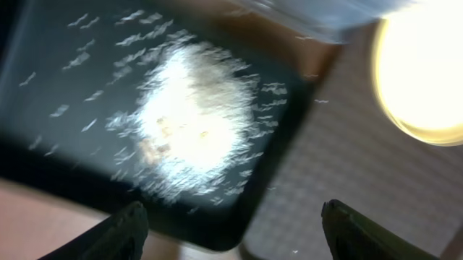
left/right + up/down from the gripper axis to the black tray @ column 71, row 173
Left by 15.7 centimetres and down by 6.5 centimetres.
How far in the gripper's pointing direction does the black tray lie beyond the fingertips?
11.3 centimetres.
